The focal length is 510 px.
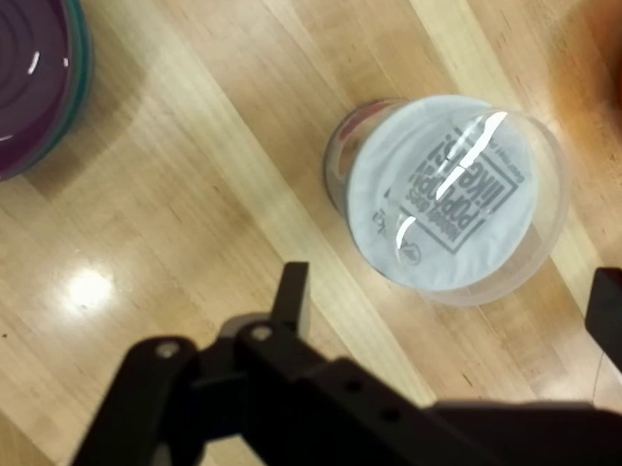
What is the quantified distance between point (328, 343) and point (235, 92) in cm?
15.0

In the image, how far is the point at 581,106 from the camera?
0.905 feet

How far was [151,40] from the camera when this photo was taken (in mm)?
257

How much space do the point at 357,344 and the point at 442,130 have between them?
169 millimetres

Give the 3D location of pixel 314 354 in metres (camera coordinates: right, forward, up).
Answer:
(0.001, 0.106, -0.025)

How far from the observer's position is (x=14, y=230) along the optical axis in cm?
27.6

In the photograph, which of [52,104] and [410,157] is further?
[52,104]

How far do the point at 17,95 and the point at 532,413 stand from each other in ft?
0.807

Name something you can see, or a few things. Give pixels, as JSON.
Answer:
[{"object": "clear lid", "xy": [532, 243]}, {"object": "can", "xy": [427, 206]}]

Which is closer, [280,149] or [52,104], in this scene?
[52,104]

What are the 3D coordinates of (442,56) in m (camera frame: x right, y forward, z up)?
(0.070, 0.266, 0.094)

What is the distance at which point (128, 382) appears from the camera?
99 millimetres

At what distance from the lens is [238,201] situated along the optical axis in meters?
0.279

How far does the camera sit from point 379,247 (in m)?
0.184

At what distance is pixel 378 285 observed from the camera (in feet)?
0.970

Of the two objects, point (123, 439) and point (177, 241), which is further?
point (177, 241)

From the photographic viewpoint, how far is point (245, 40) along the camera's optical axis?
10.20 inches

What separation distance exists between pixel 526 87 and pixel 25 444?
0.700 m
